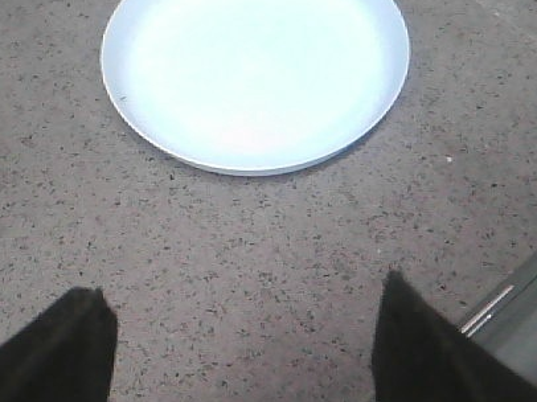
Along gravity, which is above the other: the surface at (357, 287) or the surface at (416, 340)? the surface at (416, 340)
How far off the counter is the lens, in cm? around 30.4 cm
